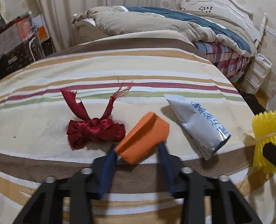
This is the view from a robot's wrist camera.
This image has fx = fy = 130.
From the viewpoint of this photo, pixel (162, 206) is 9cm away.
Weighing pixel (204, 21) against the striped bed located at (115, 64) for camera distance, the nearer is the striped bed located at (115, 64).
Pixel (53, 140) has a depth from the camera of 12cm.
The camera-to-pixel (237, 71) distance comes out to 97cm.
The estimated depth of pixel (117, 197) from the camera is 9cm.
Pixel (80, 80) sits 20cm from the camera.
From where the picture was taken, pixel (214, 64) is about 58cm away.
